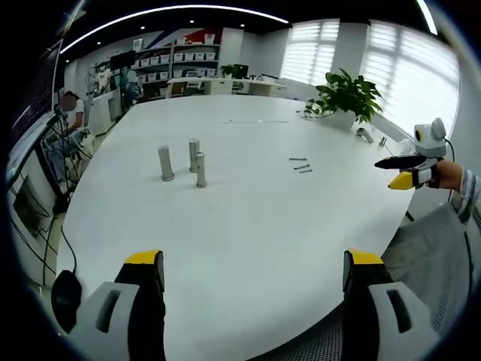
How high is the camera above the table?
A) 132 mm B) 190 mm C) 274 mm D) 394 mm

B)

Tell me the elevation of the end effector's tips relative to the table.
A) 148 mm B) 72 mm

B)

